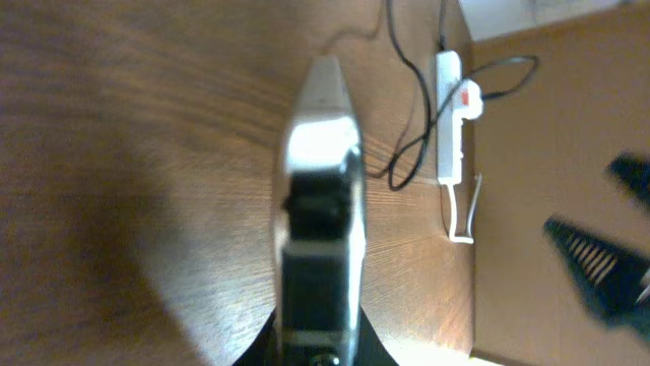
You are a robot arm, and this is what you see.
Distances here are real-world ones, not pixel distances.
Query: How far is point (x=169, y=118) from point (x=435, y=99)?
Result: about 0.453 meters
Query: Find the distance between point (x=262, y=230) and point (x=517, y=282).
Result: about 0.793 meters
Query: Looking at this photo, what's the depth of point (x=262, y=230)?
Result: about 0.180 meters
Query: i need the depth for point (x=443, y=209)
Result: about 0.526 meters
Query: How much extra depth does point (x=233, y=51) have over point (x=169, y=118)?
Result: about 0.031 meters
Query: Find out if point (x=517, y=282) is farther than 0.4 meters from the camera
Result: yes
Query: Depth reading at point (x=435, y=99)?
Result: about 0.509 meters
